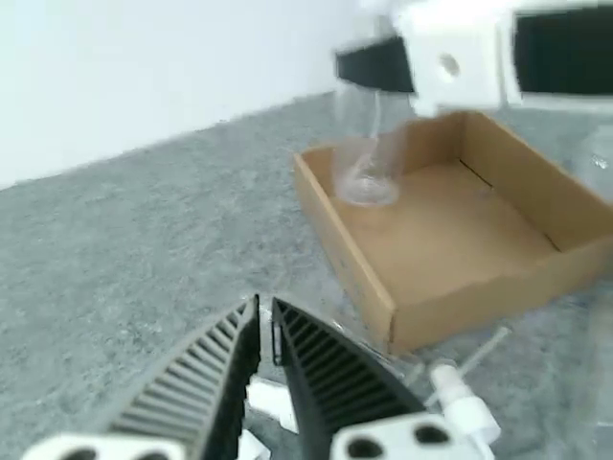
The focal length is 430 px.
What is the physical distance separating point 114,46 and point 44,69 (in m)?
0.067

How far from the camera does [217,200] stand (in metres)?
0.384

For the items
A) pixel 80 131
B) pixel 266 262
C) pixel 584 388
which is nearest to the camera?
pixel 584 388

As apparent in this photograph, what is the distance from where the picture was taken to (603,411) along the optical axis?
22.5cm

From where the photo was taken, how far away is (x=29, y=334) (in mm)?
308

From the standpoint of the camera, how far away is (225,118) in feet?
1.641

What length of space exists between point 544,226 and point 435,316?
13.9cm

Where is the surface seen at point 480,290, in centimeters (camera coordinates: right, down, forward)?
(9.9, 3.3, 24.6)

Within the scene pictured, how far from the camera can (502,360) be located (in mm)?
255

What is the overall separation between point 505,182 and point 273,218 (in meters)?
0.190

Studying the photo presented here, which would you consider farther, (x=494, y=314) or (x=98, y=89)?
(x=98, y=89)

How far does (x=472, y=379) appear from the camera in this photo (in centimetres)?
25.0

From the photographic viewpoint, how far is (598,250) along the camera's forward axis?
257mm

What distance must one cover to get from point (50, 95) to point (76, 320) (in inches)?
9.47

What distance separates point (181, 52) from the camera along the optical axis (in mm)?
436

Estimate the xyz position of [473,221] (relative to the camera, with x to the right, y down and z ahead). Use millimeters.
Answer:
(134, -9, 346)

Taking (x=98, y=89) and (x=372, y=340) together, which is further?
(x=98, y=89)
